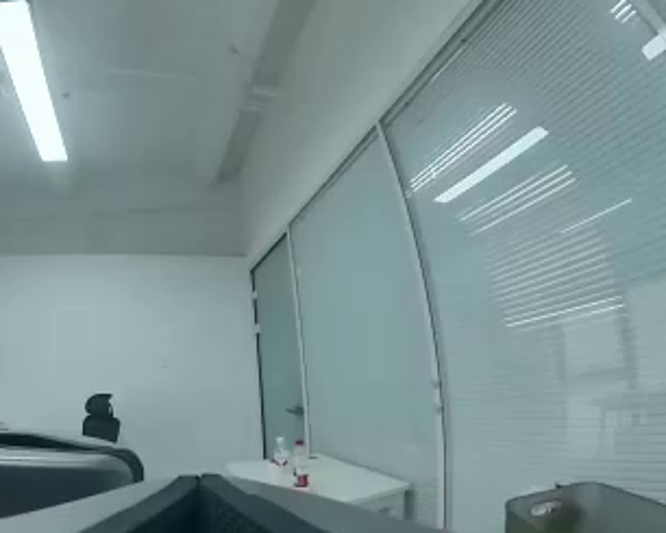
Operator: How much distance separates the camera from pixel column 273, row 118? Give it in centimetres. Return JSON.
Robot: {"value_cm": 284.9}
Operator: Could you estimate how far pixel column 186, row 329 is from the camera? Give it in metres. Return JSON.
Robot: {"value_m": 2.753}
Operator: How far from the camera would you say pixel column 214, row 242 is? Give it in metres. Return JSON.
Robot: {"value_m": 3.222}
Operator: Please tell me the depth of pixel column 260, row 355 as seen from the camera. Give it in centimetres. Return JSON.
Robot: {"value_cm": 299.4}
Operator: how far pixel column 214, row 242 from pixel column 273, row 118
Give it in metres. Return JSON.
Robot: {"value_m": 1.319}
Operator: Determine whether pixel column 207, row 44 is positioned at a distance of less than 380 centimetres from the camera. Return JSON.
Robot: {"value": true}
